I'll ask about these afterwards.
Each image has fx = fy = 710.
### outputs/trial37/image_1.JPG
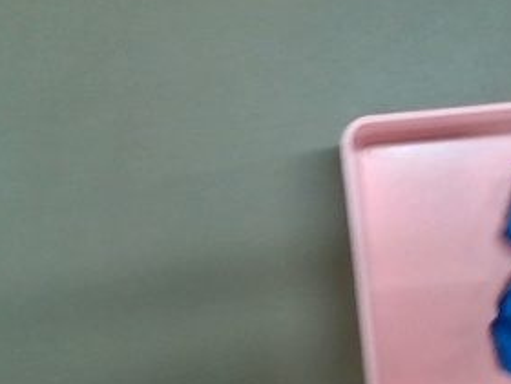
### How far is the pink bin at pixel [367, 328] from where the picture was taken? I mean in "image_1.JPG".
I'd estimate 15.3 inches.

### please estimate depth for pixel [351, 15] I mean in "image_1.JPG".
About 18.1 inches from the camera.

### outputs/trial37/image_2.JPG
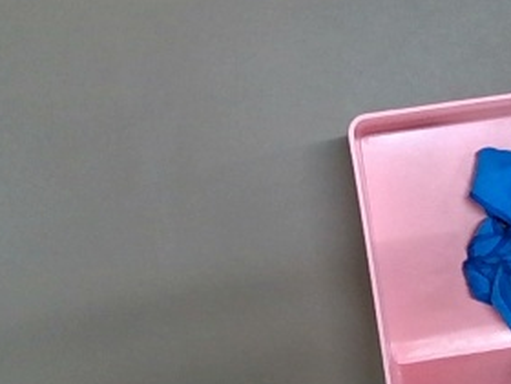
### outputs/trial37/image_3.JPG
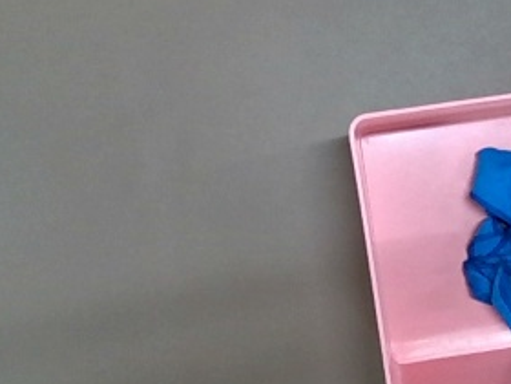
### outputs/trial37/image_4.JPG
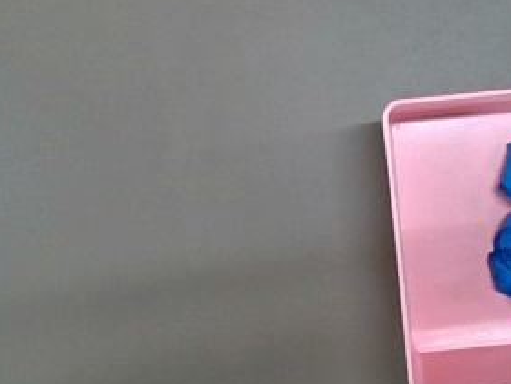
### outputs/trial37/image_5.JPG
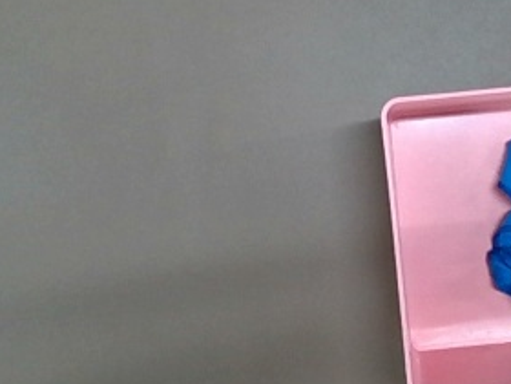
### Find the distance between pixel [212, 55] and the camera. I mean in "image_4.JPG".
That's 25.3 inches.

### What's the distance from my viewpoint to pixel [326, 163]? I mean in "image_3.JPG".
Around 25.0 inches.

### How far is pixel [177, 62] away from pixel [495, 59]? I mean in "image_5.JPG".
About 11.1 inches apart.

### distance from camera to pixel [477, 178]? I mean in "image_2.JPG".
About 23.7 inches from the camera.

